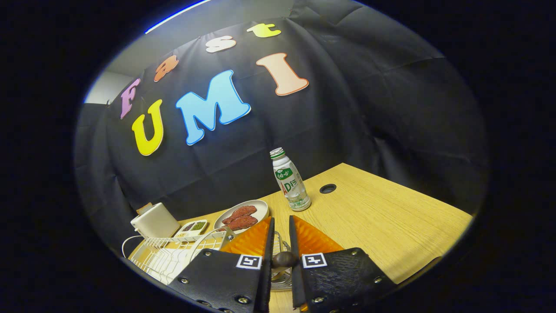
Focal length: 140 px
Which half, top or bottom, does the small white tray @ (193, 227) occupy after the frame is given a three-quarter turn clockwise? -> Bottom.
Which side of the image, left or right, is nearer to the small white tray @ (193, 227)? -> Left.
